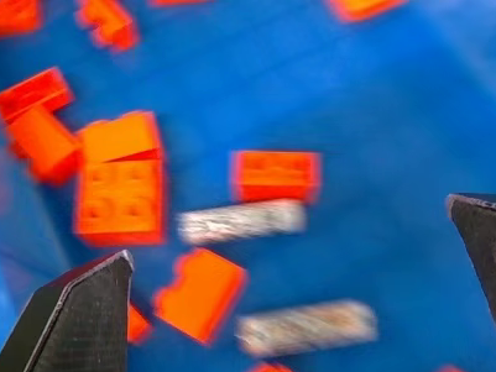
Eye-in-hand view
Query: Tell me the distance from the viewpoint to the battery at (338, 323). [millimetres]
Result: 180
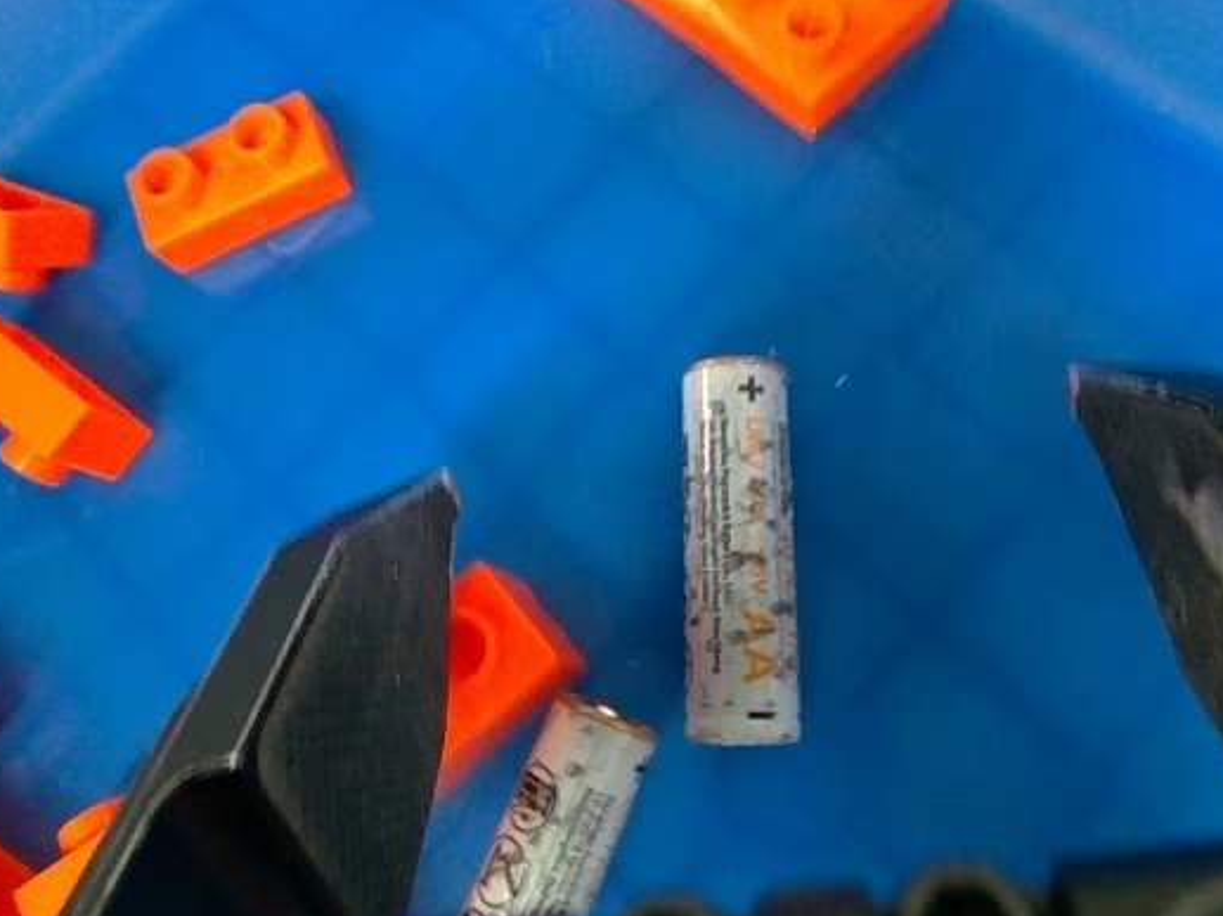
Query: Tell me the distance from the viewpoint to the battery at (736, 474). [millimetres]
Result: 121
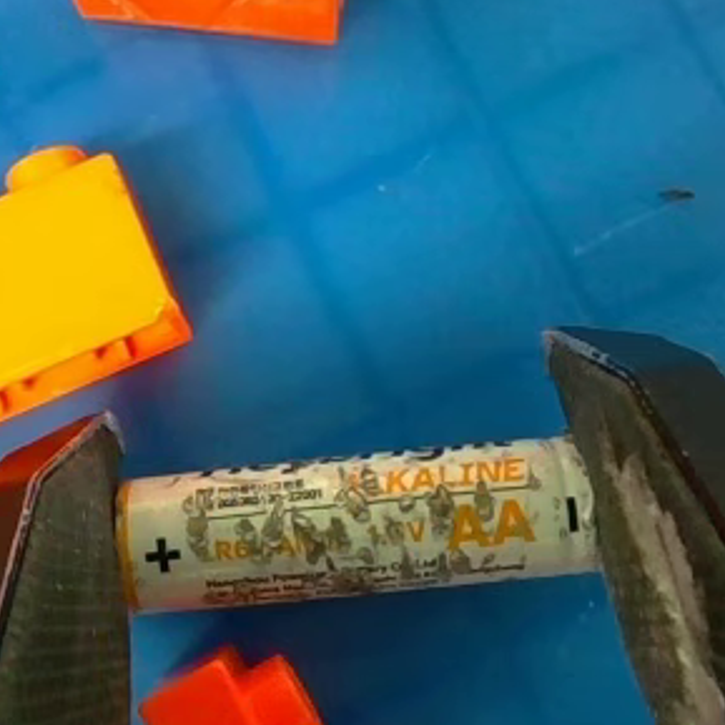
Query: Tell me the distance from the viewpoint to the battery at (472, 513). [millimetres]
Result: 96
